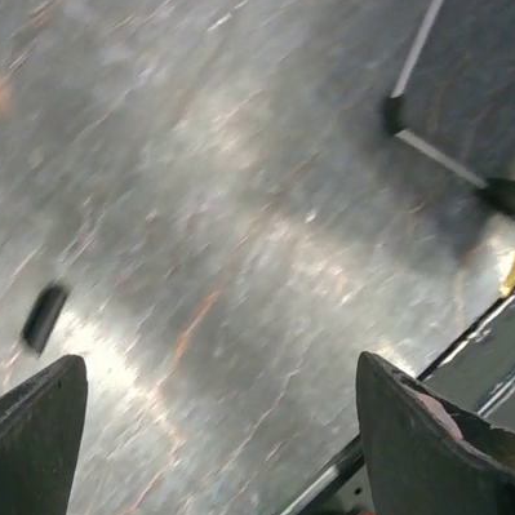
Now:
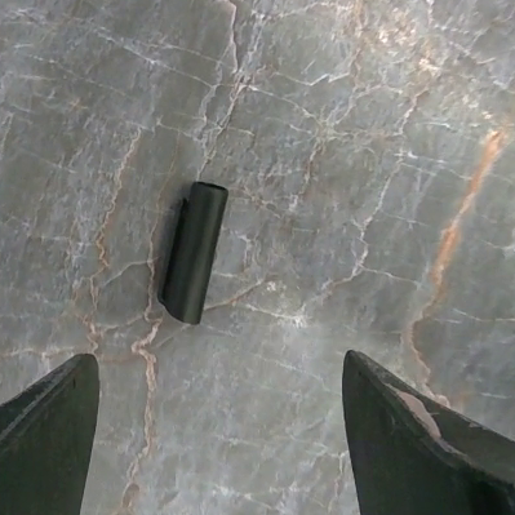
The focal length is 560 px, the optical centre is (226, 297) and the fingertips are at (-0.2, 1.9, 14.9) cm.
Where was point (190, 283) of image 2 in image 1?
[39, 334]
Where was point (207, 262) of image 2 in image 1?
[50, 325]
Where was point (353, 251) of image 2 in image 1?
[131, 336]
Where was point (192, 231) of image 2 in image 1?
[45, 311]
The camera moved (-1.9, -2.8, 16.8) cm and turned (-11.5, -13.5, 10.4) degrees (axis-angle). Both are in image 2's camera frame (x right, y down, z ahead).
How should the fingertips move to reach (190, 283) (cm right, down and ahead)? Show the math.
In image 1: (39, 334)
Lens distortion: small
Without the rotation = (39, 334) rotated by (11.5, 13.5, -10.4) degrees = (176, 242)
Shift in y = 242 − 283 = -41 px
Pixels from centre = 242 − 297 = -55 px
Depth = (focal length × move down − pixels from centre × move ahead) ÷ shift = (560 × (-2.8) − (-55) × 16.8) ÷ (-41) = (-1568 − (-924)) ÷ (-41) = -644 ÷ (-41) = 15.7 cm
Right of the camera = (x − centre x) × depth ÷ focal length = (190 − 226) × 15.7 ÷ 560 = -1.0 cm
Down from the camera = (y − centre y) × depth ÷ focal length = (283 − 297) × 15.7 ÷ 560 = -0.4 cm
From the fingertips = (right, down, depth) − fingertips = (-1.0, -0.4, 15.7) − (-0.2, 1.9, 14.9) = (-0.8, -2.3, 0.8) cm
Between the fingers? no
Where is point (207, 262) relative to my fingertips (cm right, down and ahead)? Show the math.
In image 1: (50, 325)
Lens distortion: small
Without the rotation = (50, 325) rotated by (11.5, 13.5, -10.4) degrees = (184, 232)
Shift in y = 232 − 262 = -30 px
Pixels from centre = 232 − 297 = -65 px
Depth = (focal length × move down − pixels from centre × move ahead) ÷ shift = (560 × (-2.8) − (-65) × 16.8) ÷ (-30) = (-1568 − (-1092)) ÷ (-30) = -476 ÷ (-30) = 15.9 cm
Right of the camera = (x − centre x) × depth ÷ focal length = (207 − 226) × 15.9 ÷ 560 = -0.5 cm
Down from the camera = (y − centre y) × depth ÷ focal length = (262 − 297) × 15.9 ÷ 560 = -1.0 cm
From the fingertips = (right, down, depth) − fingertips = (-0.5, -1.0, 15.9) − (-0.2, 1.9, 14.9) = (-0.3, -2.9, 1.0) cm
Between the fingers? no
